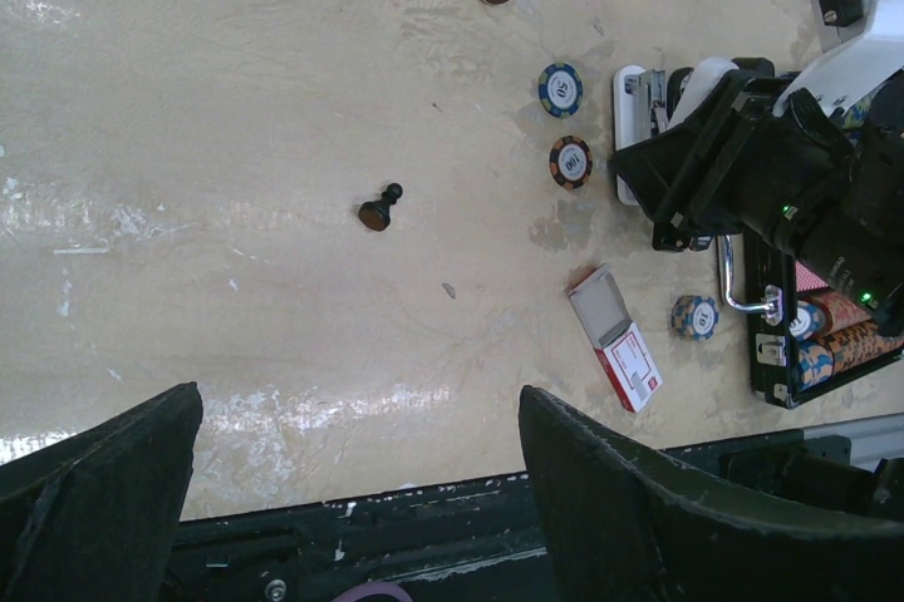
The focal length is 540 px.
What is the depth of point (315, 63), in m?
0.329
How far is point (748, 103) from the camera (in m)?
0.306
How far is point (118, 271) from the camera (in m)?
0.296
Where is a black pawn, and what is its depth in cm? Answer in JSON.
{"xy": [374, 213], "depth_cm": 33.6}
